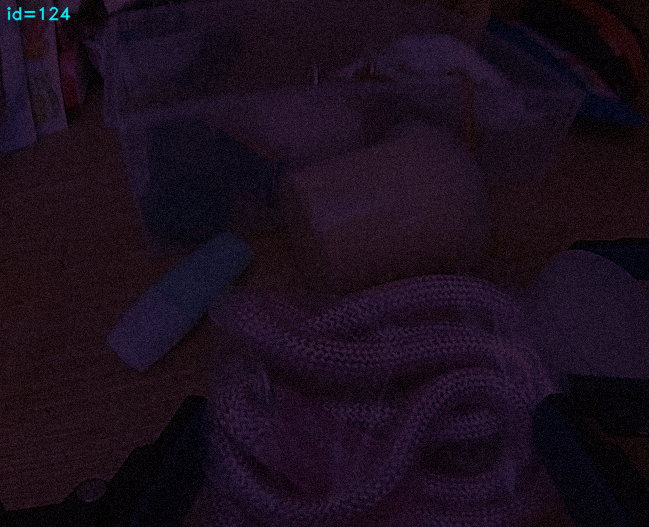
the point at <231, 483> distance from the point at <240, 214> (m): 0.126
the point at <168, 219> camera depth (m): 0.176
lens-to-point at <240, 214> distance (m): 0.193
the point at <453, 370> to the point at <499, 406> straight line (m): 0.018
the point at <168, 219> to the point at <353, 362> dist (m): 0.107
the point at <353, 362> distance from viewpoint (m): 0.111
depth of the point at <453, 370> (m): 0.115
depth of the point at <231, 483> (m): 0.090
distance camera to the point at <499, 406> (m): 0.113
